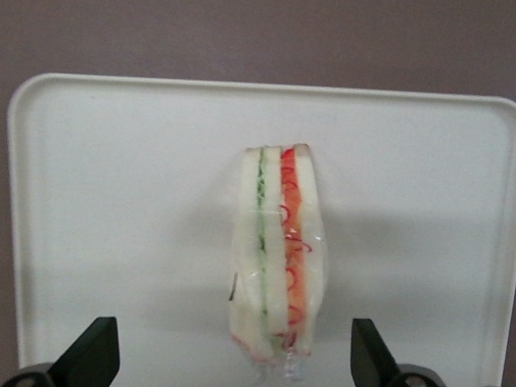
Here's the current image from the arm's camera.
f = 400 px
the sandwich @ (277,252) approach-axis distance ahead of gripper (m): 0.07
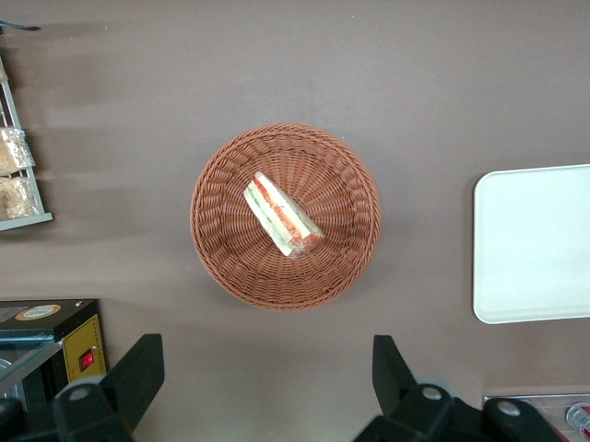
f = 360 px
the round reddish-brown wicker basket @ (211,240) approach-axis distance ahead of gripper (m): 0.41
